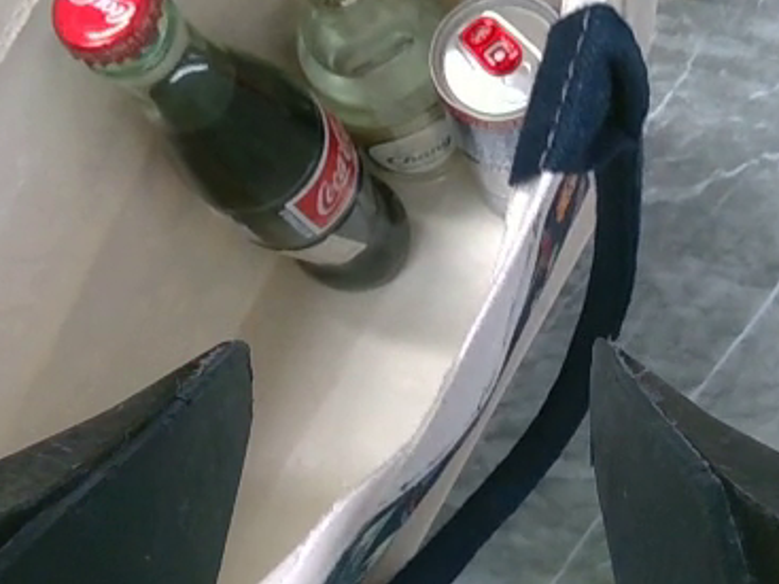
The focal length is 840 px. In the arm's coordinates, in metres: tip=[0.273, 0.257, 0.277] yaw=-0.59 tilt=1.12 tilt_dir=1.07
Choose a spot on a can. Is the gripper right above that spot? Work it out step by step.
Can: pixel (487, 47)
Going straight down, the gripper lands at: (448, 381)
Gap right in the image: about -0.005 m (measured parallel to the ground, though from here the point appears right of the landing spot)
Gap up in the image: about 0.131 m
Image right, in the arm's axes = (cos(yaw), sin(yaw)) = (cos(-0.59), sin(-0.59)) = (0.831, -0.556)
Image up, in the arm's axes = (-sin(yaw), cos(yaw)) = (0.556, 0.831)
Move = gap right * image right + gap up * image up = -0.005 * (0.831, -0.556) + 0.131 * (0.556, 0.831) = (0.069, 0.112) m
Goal = tip + move = (0.273, 0.257) + (0.069, 0.112) = (0.342, 0.369) m
Length of the move = sqrt(0.069^2 + 0.112^2) = 0.132 m
Lined up (within 0.02 m)? 0.132 >= 0.02, so no
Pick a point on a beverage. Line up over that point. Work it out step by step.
Beverage: pixel (266, 153)
Going straight down, the gripper lands at: (448, 381)
Gap right in the image: about -0.074 m
Gap up in the image: about 0.083 m
Image right, in the arm's axes = (cos(yaw), sin(yaw)) = (cos(-0.59), sin(-0.59)) = (0.831, -0.556)
Image up, in the arm's axes = (-sin(yaw), cos(yaw)) = (0.556, 0.831)
Move = gap right * image right + gap up * image up = -0.074 * (0.831, -0.556) + 0.083 * (0.556, 0.831) = (-0.015, 0.110) m
Goal = tip + move = (0.273, 0.257) + (-0.015, 0.110) = (0.258, 0.367) m
Length of the move = sqrt((-0.015)^2 + 0.110^2) = 0.111 m
Lined up already (within 0.02 m)? 0.111 >= 0.02, so no
